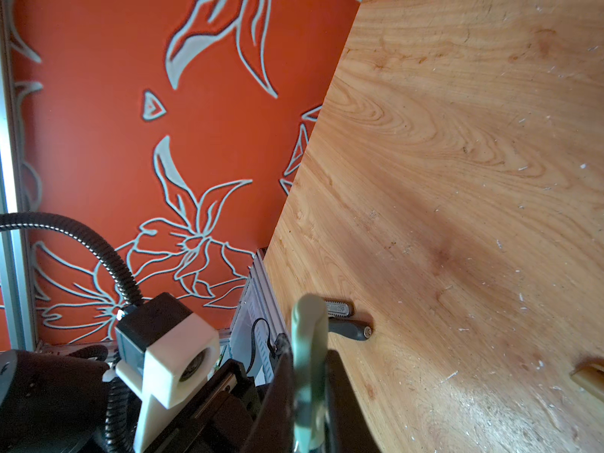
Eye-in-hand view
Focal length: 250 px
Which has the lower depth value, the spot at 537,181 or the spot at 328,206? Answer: the spot at 537,181
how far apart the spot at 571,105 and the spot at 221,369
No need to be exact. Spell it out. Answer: three hundred twenty millimetres
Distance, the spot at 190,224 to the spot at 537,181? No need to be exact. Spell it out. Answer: five hundred forty-three millimetres
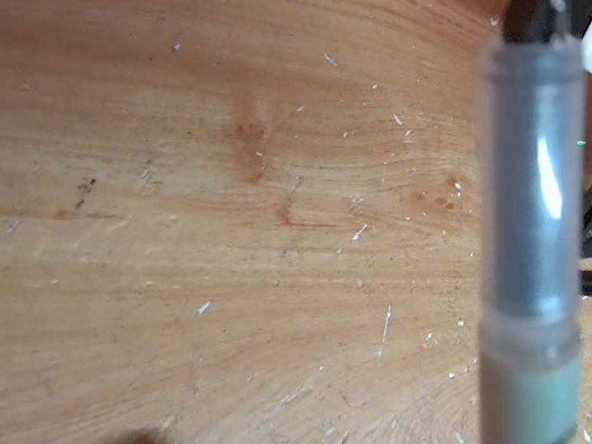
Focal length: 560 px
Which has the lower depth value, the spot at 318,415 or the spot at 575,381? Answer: the spot at 575,381
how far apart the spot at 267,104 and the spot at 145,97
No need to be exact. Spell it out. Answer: forty-five millimetres
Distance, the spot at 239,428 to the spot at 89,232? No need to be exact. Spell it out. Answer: ninety-two millimetres
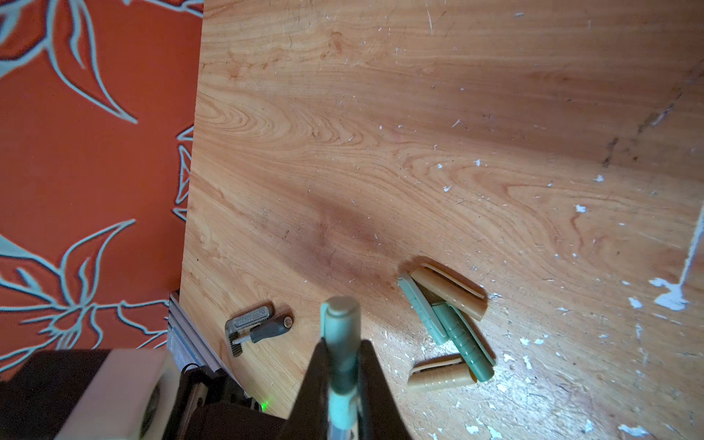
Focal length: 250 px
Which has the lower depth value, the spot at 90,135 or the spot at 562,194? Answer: the spot at 562,194
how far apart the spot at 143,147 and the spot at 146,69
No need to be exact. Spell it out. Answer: one hundred seventeen millimetres
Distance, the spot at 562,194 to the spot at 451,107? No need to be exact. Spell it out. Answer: ninety-three millimetres
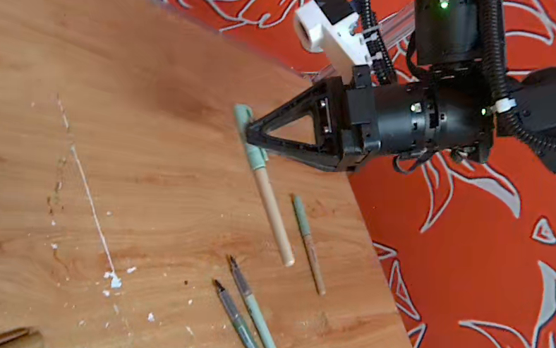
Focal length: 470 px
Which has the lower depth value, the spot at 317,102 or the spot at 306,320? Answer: the spot at 317,102
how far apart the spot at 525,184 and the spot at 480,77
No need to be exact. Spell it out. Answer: four hundred eighty millimetres
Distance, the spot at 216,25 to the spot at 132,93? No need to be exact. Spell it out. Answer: two hundred ninety-eight millimetres
